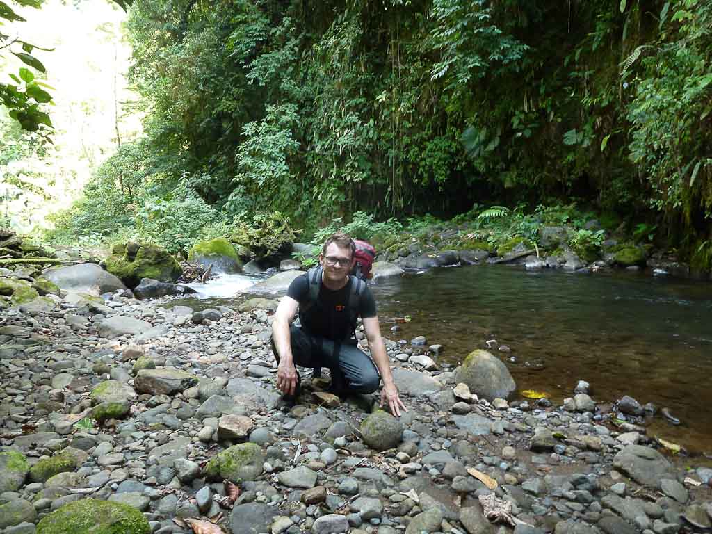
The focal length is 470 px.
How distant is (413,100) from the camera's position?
43.3 ft

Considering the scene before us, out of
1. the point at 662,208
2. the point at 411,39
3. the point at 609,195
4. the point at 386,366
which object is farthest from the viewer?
the point at 411,39

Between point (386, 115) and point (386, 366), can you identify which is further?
point (386, 115)

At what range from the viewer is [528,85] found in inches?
451

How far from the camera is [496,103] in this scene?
39.3 feet

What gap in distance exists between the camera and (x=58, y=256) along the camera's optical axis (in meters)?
9.19

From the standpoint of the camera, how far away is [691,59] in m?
6.02

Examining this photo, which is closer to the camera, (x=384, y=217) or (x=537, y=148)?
(x=537, y=148)

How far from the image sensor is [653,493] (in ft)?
7.48

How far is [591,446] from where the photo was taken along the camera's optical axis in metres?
2.70

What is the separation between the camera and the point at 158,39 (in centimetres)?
1758

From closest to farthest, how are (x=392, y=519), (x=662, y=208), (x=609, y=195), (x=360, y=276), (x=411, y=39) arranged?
(x=392, y=519)
(x=360, y=276)
(x=662, y=208)
(x=609, y=195)
(x=411, y=39)

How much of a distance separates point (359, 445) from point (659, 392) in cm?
248

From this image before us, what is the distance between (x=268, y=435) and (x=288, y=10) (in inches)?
624

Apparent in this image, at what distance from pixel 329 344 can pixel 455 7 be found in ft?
31.2

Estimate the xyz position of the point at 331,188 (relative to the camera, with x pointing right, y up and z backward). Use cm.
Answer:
(-75, 240, -1418)

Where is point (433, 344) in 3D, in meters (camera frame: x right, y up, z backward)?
(0.81, -0.81, -4.88)

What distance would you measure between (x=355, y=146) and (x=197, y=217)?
4.95 metres

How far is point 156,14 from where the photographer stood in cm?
1730

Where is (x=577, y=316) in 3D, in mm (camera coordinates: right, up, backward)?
(2739, -615, -5770)

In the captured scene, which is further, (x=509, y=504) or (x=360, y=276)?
(x=360, y=276)

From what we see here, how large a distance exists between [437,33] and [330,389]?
9866 millimetres

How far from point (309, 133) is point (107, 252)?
7556 millimetres
